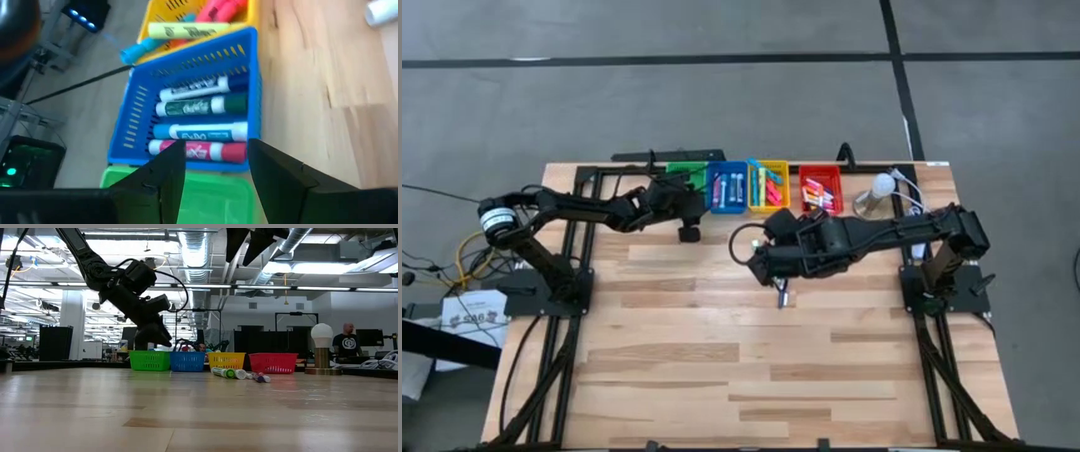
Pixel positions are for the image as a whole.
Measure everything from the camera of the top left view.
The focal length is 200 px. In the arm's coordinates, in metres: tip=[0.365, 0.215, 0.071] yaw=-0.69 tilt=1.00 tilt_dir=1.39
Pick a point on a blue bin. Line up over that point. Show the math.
Blue bin: at (199, 118)
Where the gripper would land: (240, 158)
Gap right in the image: about -0.068 m
Gap up in the image: about 0.066 m
Image right, in the arm's axes = (cos(yaw), sin(yaw)) = (cos(-0.69), sin(-0.69)) = (0.771, -0.637)
Image up, in the arm's axes = (-sin(yaw), cos(yaw)) = (0.637, 0.771)
Move = gap right * image right + gap up * image up = -0.068 * (0.771, -0.637) + 0.066 * (0.637, 0.771) = (-0.010, 0.094) m
New position = tip + move = (0.365, 0.215) + (-0.010, 0.094) = (0.355, 0.309) m
Distance to move = sqrt((-0.010)^2 + 0.094^2) = 0.095 m
Already lined up (within 0.02 m)? 0.095 >= 0.02, so no
